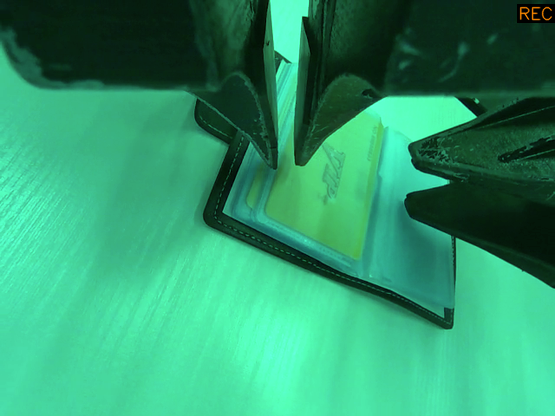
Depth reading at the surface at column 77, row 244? Around 11.4 centimetres
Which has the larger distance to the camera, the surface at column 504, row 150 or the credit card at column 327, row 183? The credit card at column 327, row 183
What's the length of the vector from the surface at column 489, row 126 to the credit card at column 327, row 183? Around 7.4 centimetres
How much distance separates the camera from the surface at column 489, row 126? Around 14.5 centimetres
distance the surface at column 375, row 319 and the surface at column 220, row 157 Around 11.1 centimetres
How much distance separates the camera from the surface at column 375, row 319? Around 17.2 centimetres
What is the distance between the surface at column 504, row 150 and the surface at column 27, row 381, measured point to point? Around 18.5 centimetres
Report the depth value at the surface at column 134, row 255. Around 12.2 centimetres
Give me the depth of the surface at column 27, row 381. Around 9.8 centimetres
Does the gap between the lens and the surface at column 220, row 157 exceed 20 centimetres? No
